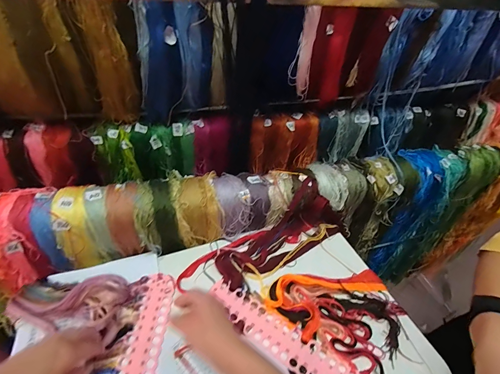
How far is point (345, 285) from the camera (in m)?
0.489
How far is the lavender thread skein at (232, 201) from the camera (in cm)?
59.2
